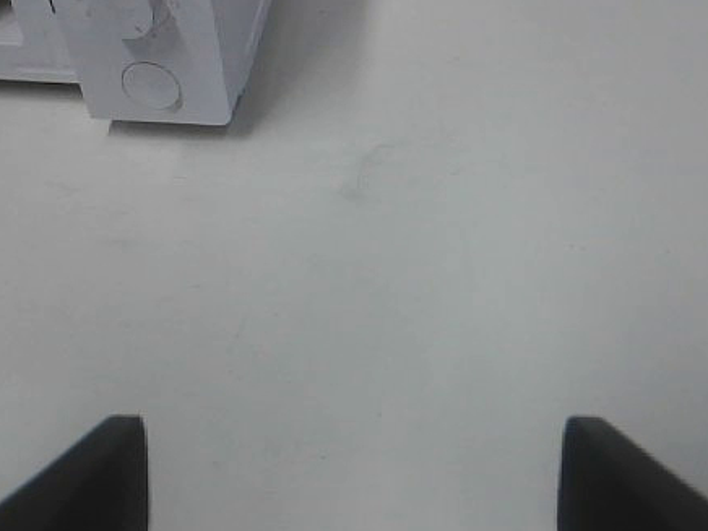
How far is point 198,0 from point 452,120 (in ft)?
0.62

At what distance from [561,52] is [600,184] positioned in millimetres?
142

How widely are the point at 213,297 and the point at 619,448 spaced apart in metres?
0.36

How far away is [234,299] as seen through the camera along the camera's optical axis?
0.45 metres

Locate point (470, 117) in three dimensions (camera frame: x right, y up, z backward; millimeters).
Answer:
(80, 101, -555)

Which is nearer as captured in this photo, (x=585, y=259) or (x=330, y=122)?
(x=585, y=259)

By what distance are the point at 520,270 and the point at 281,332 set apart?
0.463 feet

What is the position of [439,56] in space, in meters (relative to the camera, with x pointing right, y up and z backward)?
(0.063, 0.155, -0.601)

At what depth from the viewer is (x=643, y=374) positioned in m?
0.42

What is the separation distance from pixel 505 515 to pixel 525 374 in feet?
0.26

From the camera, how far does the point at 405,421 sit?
0.40 meters

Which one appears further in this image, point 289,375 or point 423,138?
point 423,138

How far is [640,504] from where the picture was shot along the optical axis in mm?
94

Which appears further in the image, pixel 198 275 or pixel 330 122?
pixel 330 122

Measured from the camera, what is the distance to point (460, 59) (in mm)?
599

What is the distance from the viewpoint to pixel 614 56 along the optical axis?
0.60 meters

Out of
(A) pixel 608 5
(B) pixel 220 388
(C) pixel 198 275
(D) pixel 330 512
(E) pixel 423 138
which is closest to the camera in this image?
(D) pixel 330 512

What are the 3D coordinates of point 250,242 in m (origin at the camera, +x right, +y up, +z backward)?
(-0.061, 0.014, -0.480)

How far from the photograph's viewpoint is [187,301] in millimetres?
451

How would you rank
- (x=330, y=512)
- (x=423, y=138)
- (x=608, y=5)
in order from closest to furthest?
(x=330, y=512) → (x=423, y=138) → (x=608, y=5)

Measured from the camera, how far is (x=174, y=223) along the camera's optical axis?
0.49m

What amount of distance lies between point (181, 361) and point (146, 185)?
0.14 m

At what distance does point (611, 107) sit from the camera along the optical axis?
0.56 m
